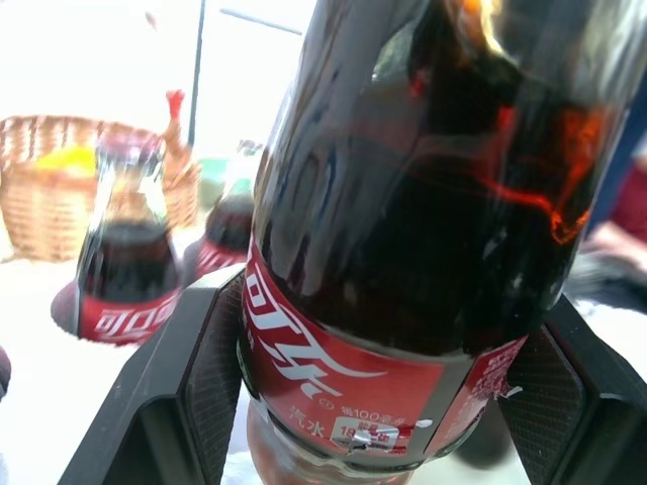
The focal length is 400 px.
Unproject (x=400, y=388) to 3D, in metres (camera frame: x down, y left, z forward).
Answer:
(0.022, -0.012, 0.061)

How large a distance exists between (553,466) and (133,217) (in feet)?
0.63

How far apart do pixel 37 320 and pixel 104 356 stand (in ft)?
0.14

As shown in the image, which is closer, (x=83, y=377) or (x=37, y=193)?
(x=83, y=377)

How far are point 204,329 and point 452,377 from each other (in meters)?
0.04

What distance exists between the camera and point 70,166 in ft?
1.44

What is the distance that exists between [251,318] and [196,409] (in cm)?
1.7

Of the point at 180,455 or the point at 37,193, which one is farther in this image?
the point at 37,193

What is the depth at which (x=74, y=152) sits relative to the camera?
0.47 metres

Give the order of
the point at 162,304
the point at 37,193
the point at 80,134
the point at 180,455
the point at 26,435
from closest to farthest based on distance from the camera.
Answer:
the point at 180,455
the point at 26,435
the point at 162,304
the point at 37,193
the point at 80,134

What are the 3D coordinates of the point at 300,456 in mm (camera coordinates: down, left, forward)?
(41, 4, 76)

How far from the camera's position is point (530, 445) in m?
0.07

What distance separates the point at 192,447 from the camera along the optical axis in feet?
0.20

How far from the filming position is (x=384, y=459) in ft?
0.23

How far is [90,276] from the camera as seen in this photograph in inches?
7.80

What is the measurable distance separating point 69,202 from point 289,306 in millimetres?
365

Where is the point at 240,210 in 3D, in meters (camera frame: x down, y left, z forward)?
(-0.022, 0.055, 0.262)

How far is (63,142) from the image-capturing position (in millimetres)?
478

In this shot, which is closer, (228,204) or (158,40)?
(228,204)

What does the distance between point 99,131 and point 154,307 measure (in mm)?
390

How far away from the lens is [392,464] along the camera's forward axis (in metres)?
0.07

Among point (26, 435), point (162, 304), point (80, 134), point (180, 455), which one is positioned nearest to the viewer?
point (180, 455)

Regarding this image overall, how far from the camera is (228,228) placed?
262 millimetres
